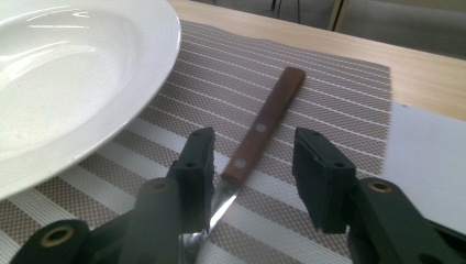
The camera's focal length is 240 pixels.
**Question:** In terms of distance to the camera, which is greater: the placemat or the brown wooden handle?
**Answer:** placemat

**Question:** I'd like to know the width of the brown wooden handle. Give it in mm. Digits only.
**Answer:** 13

